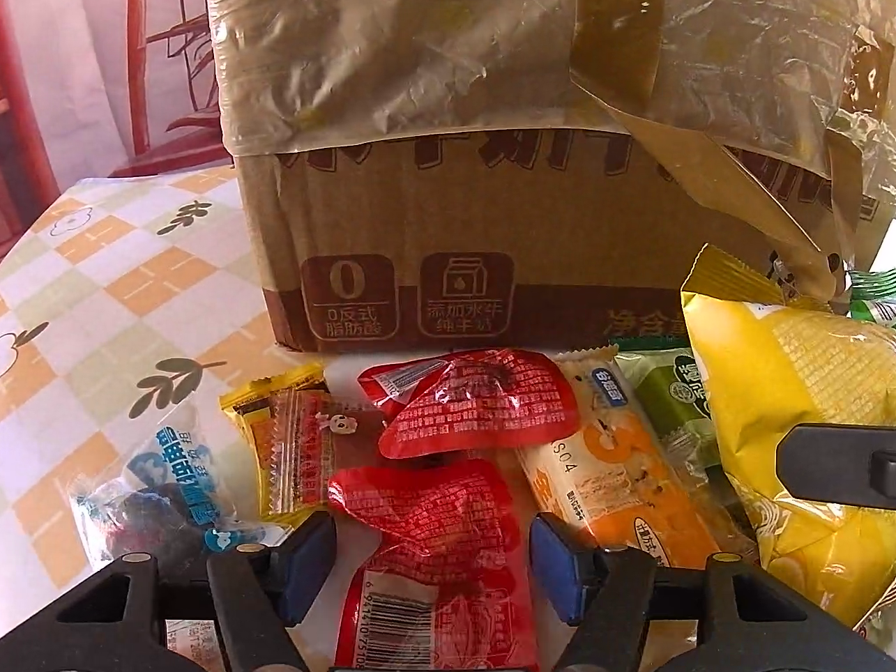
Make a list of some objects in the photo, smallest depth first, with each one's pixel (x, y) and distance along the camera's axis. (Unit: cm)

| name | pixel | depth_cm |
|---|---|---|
| clear plastic candy packet | [168, 499] | 14.0 |
| red snack packet | [500, 398] | 16.4 |
| brown cardboard box | [546, 238] | 18.0 |
| yellow snack packet | [248, 406] | 18.7 |
| green snack packet | [666, 380] | 19.2 |

